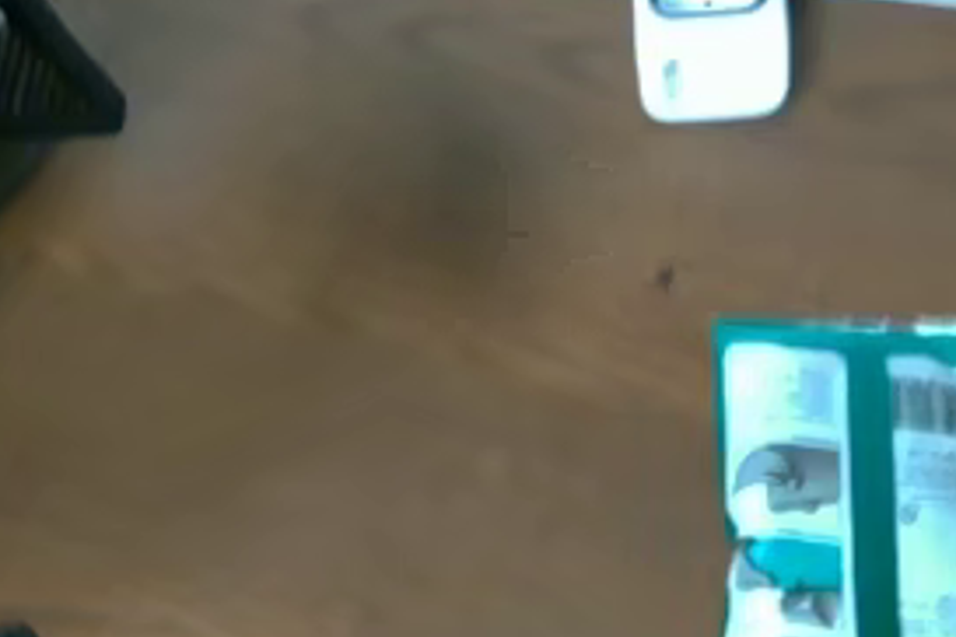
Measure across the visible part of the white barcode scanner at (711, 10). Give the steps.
Physical size ≈ 8.8 cm
Edges: (635, 10), (786, 10)
Size in pixels = 786 − 635 = 151 px
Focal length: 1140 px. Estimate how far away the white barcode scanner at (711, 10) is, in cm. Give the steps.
Distance = focal length × physical size / size in pixels = 1140 × 8.8 / 151 = 66.4 cm
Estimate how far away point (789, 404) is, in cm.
53.9
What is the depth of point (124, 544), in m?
0.564
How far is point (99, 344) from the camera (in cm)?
65.0
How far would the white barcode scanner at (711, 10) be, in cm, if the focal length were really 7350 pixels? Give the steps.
Distance = focal length × physical size / size in pixels = 7350 × 8.8 / 151 = 428.3 cm
